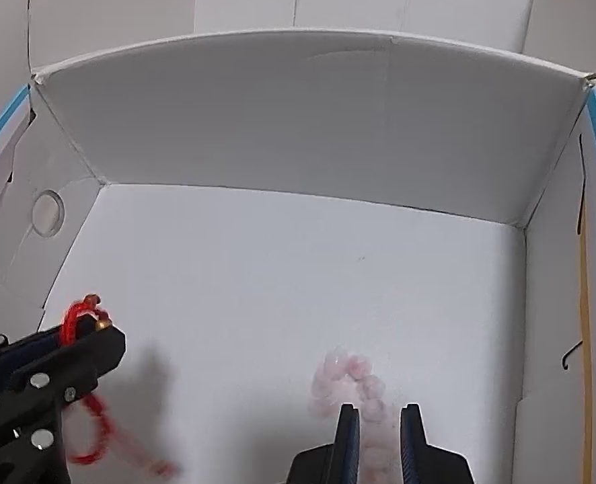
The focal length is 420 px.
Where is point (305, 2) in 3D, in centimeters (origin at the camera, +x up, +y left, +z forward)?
(24.8, 0.5, 37.7)

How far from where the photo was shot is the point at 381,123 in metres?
0.211

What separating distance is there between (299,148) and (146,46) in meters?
0.112

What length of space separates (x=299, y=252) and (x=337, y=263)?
0.98 inches

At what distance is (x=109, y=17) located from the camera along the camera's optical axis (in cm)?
29.1

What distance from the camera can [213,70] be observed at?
0.690 feet

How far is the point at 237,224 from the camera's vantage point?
10.83 inches

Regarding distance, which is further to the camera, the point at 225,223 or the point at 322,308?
the point at 225,223

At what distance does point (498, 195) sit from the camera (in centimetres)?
22.3

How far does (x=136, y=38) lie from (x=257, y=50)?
0.214 meters

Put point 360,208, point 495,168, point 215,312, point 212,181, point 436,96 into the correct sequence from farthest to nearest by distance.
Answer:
point 212,181 > point 360,208 > point 215,312 > point 495,168 > point 436,96

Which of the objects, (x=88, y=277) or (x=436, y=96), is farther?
(x=88, y=277)

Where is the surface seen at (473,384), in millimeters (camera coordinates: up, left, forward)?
(-73, -90, 190)

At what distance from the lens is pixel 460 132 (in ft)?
0.650

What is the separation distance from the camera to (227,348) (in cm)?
22.8

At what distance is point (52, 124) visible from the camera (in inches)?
10.30

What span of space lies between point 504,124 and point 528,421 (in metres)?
0.147

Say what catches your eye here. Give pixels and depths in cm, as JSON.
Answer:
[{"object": "pink beads", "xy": [351, 384], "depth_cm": 20.4}, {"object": "box", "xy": [304, 101], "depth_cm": 21.4}]
